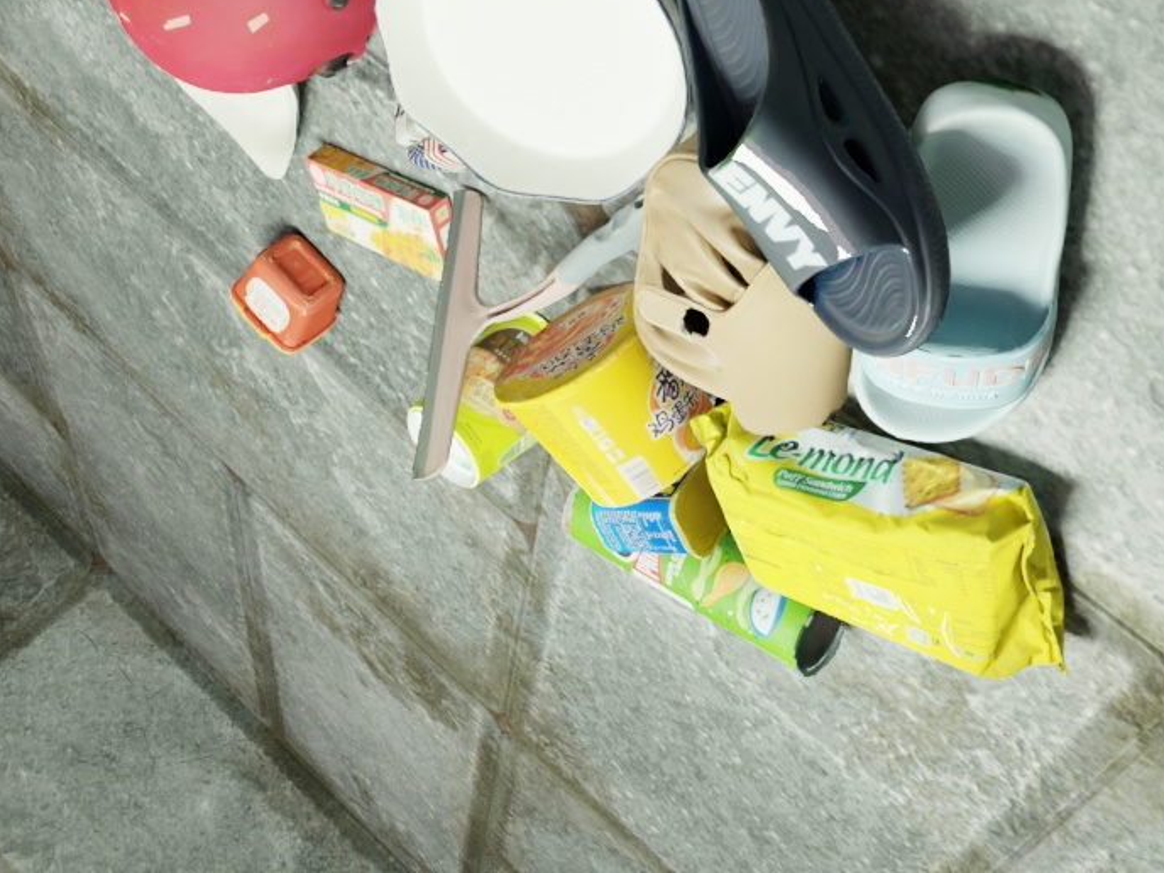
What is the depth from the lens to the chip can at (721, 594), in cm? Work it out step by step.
Edge pixels: (575, 489), (840, 643)
Actual size across the view ≈ 24.0 cm
Size in the image = √((840 - 575)² + (643 - 489)²) = 306 px
Focal length ≈ 1550 px
Distance from the camera = focal length × actual size / size in the image = 1550 × 24.0 / 306 = 121.6 cm
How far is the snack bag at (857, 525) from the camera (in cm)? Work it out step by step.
Edge pixels: (711, 487), (1064, 596)
Actual size across the view ≈ 24.0 cm
Size in the image = √((1064 - 711)² + (596 - 487)²) = 369 px
Distance from the camera = focal length × actual size / size in the image = 1550 × 24.0 / 369 = 100.8 cm
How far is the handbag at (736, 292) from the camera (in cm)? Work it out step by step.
Edge pixels: (647, 179), (826, 420)
Actual size across the view ≈ 18.0 cm
Size in the image = √((826 - 647)² + (420 - 179)²) = 300 px
Distance from the camera = focal length × actual size / size in the image = 1550 × 18.0 / 300 = 93.0 cm
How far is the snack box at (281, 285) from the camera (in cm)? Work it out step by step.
Edge pixels: (254, 258), (327, 330)
Actual size across the view ≈ 9.7 cm
Size in the image = √((327 - 254)² + (330 - 258)²) = 103 px
Distance from the camera = focal length × actual size / size in the image = 1550 × 9.7 / 103 = 146.0 cm
